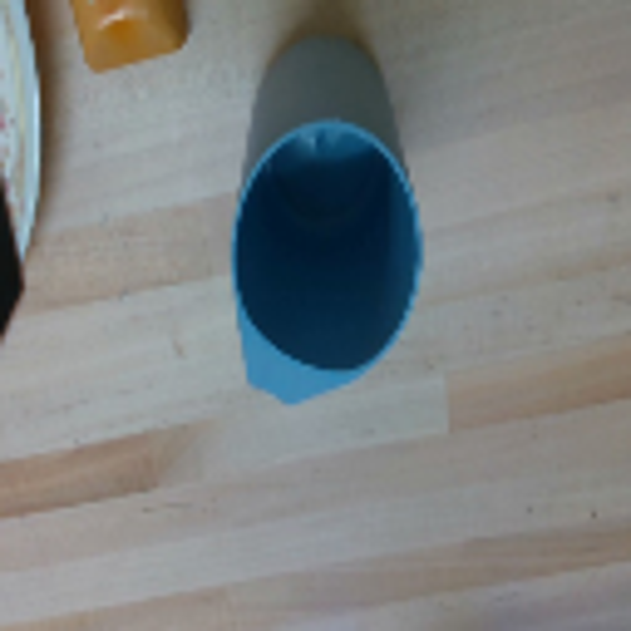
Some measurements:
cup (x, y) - (x=322, y=248)
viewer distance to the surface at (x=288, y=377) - 10.9 inches.
